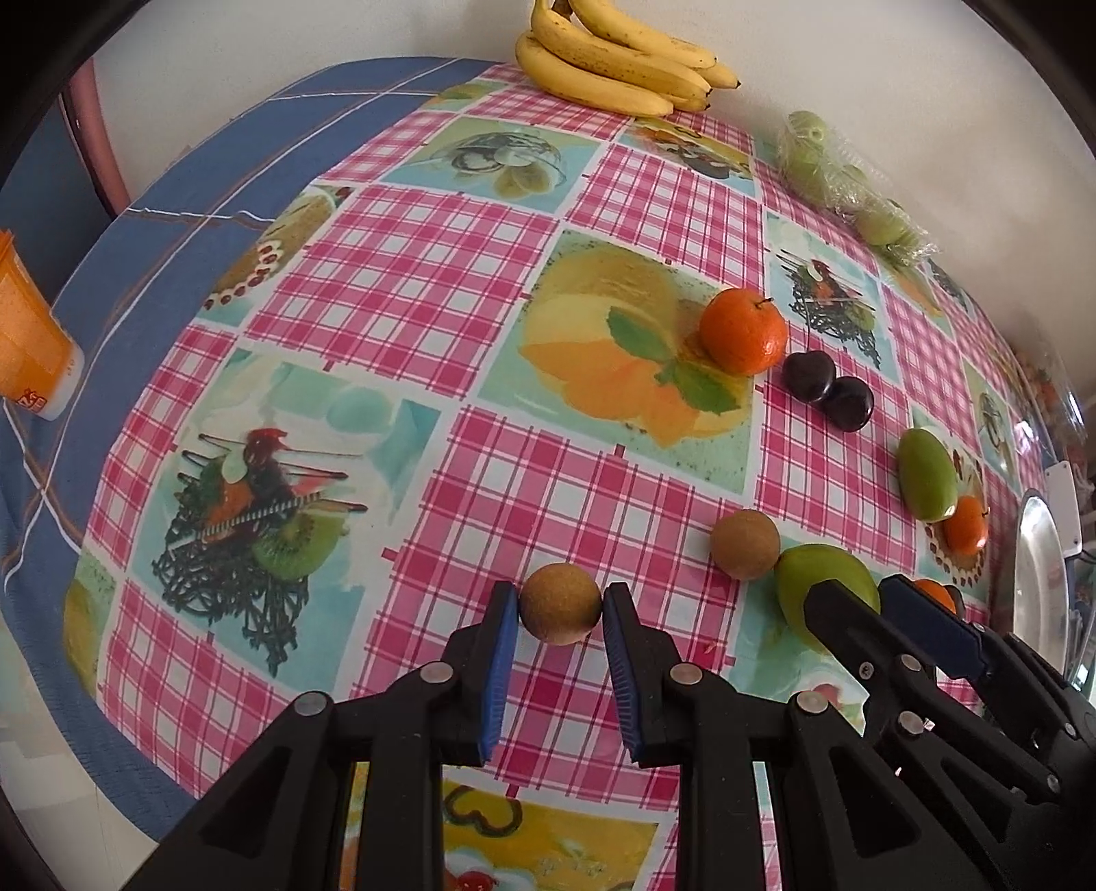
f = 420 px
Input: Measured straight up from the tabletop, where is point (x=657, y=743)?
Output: 6.8cm
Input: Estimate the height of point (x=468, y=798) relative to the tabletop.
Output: 0.0cm
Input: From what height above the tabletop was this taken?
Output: 14.0cm
